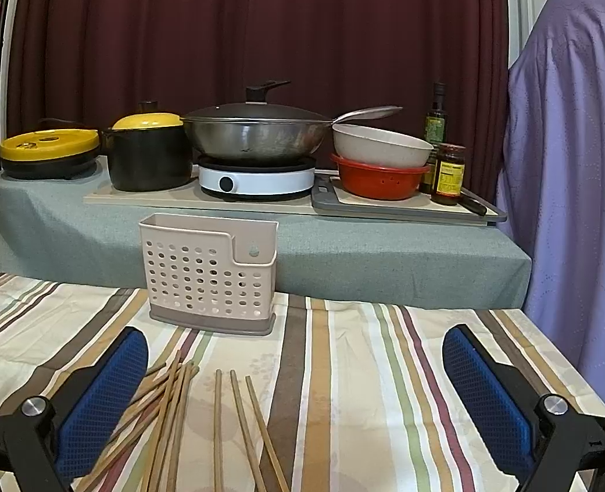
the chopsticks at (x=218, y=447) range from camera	0.296 m.
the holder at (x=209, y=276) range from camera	0.460 m.
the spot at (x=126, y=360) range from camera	0.096 m.
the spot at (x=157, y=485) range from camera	0.239 m.
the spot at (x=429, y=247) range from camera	0.624 m.
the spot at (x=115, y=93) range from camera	1.022 m.
